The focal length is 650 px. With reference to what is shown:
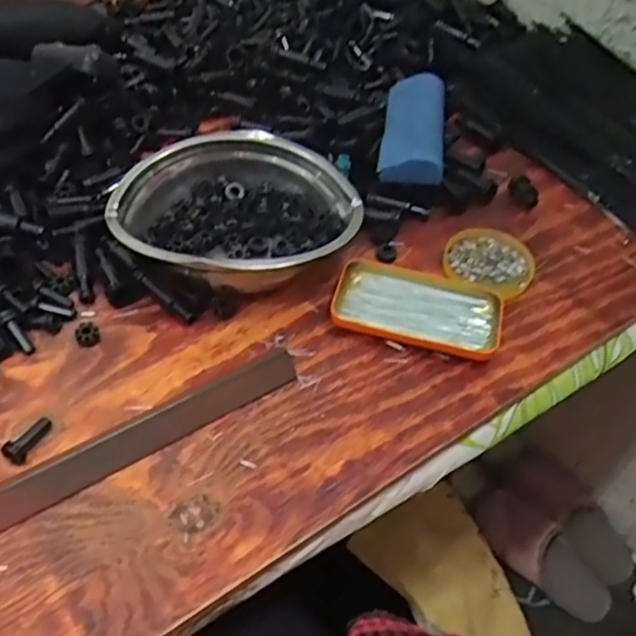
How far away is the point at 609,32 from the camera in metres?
0.84

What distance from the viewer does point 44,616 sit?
40.6 cm

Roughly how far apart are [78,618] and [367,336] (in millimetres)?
301

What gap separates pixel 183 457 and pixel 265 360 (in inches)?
3.89

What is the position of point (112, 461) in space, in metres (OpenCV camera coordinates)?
(-0.151, 0.105, 0.481)

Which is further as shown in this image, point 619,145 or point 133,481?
point 619,145

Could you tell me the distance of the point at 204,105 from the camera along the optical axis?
30.07 inches

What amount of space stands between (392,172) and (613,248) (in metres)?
0.24

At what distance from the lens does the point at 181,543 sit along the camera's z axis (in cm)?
43.9

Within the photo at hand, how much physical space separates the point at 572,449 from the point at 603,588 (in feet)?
0.86

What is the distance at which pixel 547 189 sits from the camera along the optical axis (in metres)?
0.72

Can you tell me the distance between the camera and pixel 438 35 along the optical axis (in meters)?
0.86

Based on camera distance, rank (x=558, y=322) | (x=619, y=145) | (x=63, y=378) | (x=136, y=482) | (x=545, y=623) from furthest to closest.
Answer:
1. (x=545, y=623)
2. (x=619, y=145)
3. (x=558, y=322)
4. (x=63, y=378)
5. (x=136, y=482)

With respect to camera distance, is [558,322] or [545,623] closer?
[558,322]

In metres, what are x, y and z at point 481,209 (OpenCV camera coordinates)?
(0.177, -0.117, 0.705)

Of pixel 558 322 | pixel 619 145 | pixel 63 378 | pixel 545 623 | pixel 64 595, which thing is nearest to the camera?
pixel 64 595

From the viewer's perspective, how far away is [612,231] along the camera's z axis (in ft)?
2.26

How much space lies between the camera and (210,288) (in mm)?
571

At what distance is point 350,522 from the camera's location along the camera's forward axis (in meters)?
0.47

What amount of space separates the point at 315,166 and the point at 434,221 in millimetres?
143

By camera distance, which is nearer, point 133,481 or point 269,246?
point 133,481

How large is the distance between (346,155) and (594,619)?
99.8 centimetres

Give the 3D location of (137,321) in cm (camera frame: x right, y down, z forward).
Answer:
(-15.6, 0.3, 56.4)
